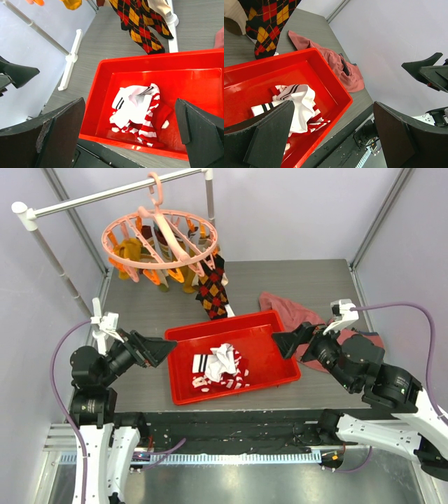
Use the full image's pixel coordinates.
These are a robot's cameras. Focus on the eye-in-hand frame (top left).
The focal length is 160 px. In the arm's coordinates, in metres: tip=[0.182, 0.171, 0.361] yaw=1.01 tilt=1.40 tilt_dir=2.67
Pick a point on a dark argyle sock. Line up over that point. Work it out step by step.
Dark argyle sock: at (132, 14)
Where the gripper would land: (190, 149)
Offset right in the image ≈ -0.067 m
Offset up in the image ≈ 0.321 m
Image right, in the arm's axes = (cos(yaw), sin(yaw)) = (cos(1.01), sin(1.01)) = (0.532, 0.847)
Image up, in the arm's axes = (-sin(yaw), cos(yaw)) = (-0.847, 0.532)
Move = offset right × image right + offset up × image up = -0.067 × (0.532, 0.847) + 0.321 × (-0.847, 0.532) = (-0.308, 0.114) m
New position = tip + move = (0.182, 0.171) + (-0.308, 0.114) = (-0.126, 0.285) m
Length of the move = √((-0.308)² + 0.114²) = 0.328 m
Lined up already (within 0.02 m)? 0.328 ≥ 0.02, so no
